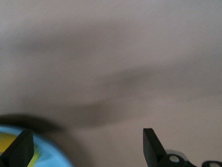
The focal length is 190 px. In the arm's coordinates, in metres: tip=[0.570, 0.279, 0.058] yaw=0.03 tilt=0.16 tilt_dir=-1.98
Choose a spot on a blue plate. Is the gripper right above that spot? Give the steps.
Blue plate: pixel (49, 164)
Going straight down, the gripper lands at: (95, 96)
Offset right in the picture ≈ -0.063 m
Offset up in the picture ≈ -0.096 m
Picture right, in the arm's axes = (cos(yaw), sin(yaw)) = (cos(0.03), sin(0.03)) = (1.000, 0.030)
Picture up, in the arm's axes = (-sin(yaw), cos(yaw)) = (-0.030, 1.000)
Move = offset right × picture right + offset up × picture up = -0.063 × (1.000, 0.030) + (-0.096) × (-0.030, 1.000) = (-0.060, -0.098) m
Goal = tip + move = (0.570, 0.279) + (-0.060, -0.098) = (0.510, 0.181) m
Length of the move = √((-0.060)² + (-0.098)²) = 0.115 m
Lined up (within 0.02 m)? 0.115 ≥ 0.02, so no
